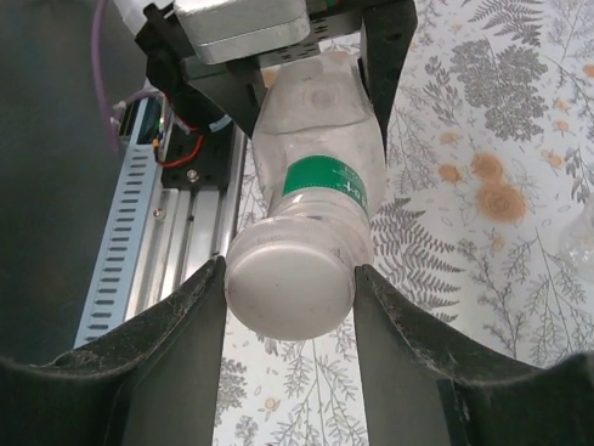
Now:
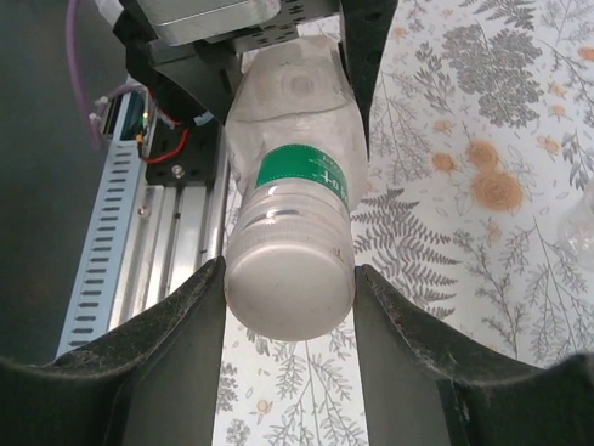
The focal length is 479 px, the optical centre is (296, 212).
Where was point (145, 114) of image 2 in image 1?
[161, 119]
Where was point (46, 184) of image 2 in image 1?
[65, 184]
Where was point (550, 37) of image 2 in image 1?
[556, 53]
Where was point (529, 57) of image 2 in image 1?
[534, 73]
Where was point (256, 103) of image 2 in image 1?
[280, 116]
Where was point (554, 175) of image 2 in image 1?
[557, 188]
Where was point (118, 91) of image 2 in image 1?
[136, 96]
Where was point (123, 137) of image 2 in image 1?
[139, 141]
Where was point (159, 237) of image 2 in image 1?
[173, 239]
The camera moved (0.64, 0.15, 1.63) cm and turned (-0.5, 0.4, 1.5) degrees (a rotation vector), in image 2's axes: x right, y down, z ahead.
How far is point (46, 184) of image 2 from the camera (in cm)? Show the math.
In image 1: (65, 184)
Lens distortion: small
Without the rotation = (65, 184) rotated by (0.5, -0.4, -1.5) degrees = (60, 186)
Disparity in x = 60 − 46 = 14 px
Pixels from centre = 60 − 296 = -236 px
Depth = (focal length × move right − pixels from centre × move ahead) / disparity = (479 × 0.64 − (-236) × 1.63) / 14 = (306.56 − (-384.68)) / 14 = 691.24 / 14 = 49.4 cm
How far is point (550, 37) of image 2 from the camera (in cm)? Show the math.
In image 1: (556, 53)
Lens distortion: small
Without the rotation = (556, 53) rotated by (0.5, -0.4, -1.5) degrees = (548, 42)
Disparity in y = 42 − 37 = 5 px, too small to triangulate
Estimated depth ≈ 53.5 cm
